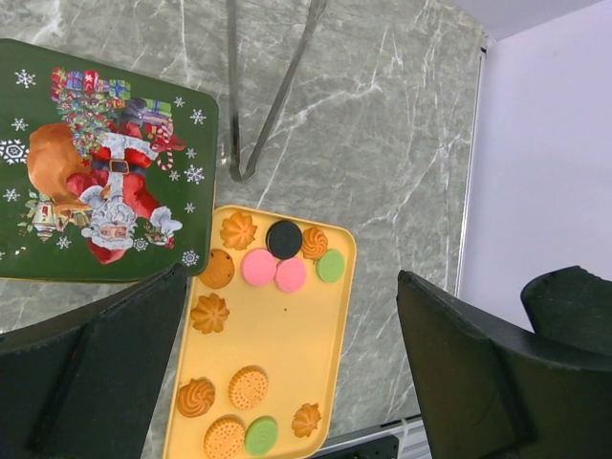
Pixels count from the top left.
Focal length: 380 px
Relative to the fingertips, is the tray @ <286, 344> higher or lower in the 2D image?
Lower
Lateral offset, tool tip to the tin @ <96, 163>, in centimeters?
16.0 left
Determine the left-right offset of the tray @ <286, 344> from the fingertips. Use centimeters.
1.9 left
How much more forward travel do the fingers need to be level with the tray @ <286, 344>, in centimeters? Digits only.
11.0
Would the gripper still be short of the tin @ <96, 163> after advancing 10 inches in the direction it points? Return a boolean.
False
